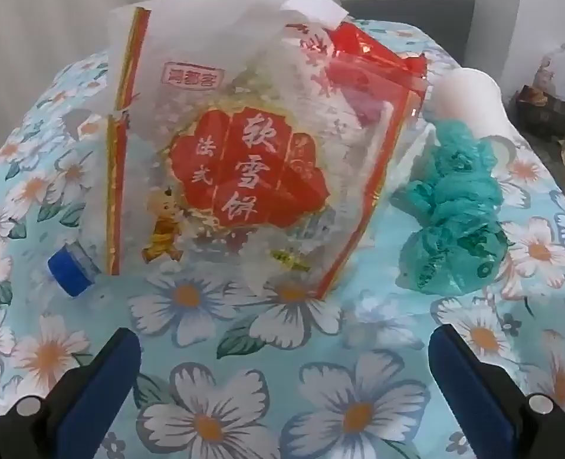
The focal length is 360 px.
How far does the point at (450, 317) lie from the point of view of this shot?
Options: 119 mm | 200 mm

200 mm

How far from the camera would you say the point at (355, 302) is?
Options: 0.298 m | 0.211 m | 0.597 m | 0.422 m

0.211 m

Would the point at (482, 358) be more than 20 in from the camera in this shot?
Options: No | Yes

No

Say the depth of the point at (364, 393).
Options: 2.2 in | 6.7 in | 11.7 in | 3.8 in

6.7 in

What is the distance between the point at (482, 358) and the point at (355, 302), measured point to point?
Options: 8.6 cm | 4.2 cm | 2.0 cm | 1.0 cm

8.6 cm

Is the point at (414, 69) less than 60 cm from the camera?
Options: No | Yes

Yes

